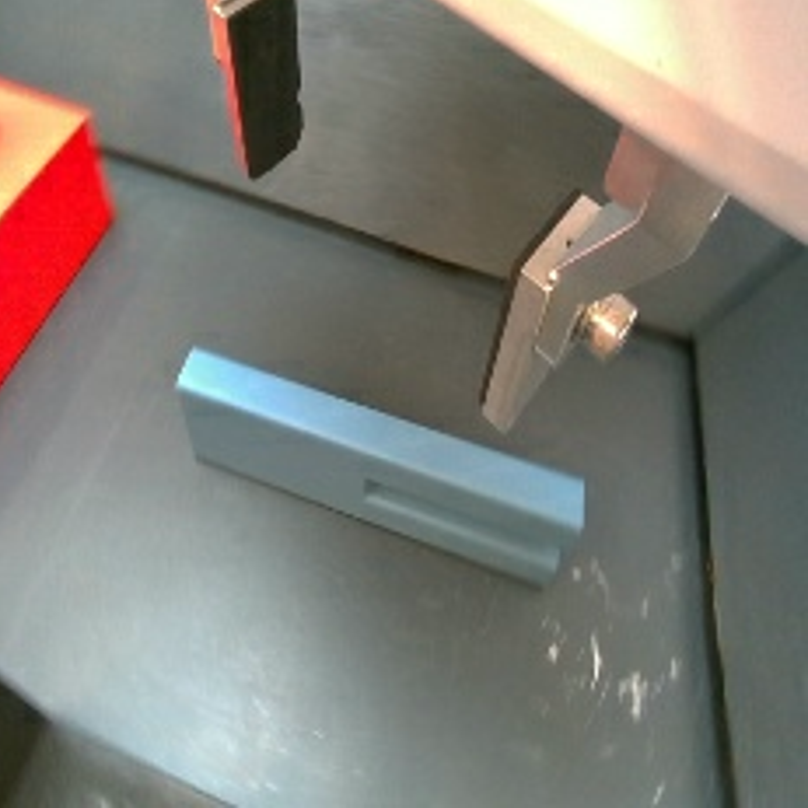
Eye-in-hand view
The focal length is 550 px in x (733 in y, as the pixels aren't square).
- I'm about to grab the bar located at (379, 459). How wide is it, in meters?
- 0.039m
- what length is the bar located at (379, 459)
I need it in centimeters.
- 14.6cm
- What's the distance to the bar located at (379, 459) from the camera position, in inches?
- 7.7in
